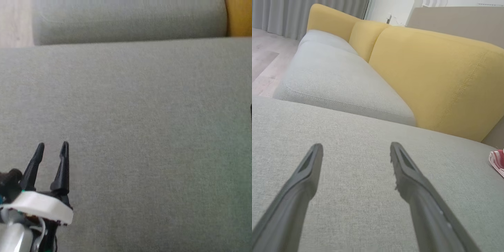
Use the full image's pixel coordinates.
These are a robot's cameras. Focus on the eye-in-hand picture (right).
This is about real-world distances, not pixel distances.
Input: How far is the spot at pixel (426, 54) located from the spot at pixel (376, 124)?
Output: about 57.6 centimeters
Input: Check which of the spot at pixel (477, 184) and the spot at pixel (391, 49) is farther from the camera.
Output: the spot at pixel (391, 49)
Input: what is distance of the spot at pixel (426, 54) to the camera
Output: about 85.5 centimeters
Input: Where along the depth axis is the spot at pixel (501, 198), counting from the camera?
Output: about 35.1 centimeters
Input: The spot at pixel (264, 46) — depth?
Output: about 201.2 centimeters
